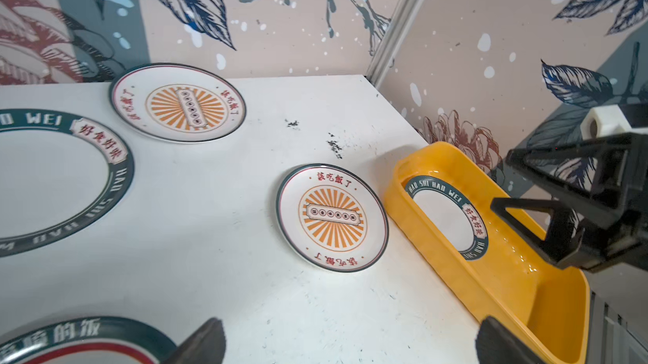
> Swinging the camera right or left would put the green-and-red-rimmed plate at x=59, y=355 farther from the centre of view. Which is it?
right
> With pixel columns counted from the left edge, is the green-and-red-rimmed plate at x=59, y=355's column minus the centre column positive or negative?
negative
